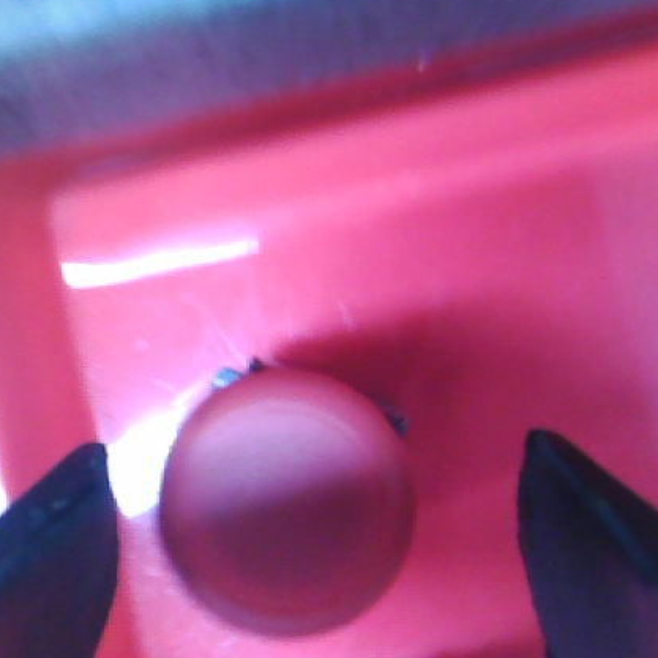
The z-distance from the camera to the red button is twelve centimetres.
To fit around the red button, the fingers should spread four centimetres.
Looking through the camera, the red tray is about nineteen centimetres away.
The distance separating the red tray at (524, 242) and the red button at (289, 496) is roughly ten centimetres.
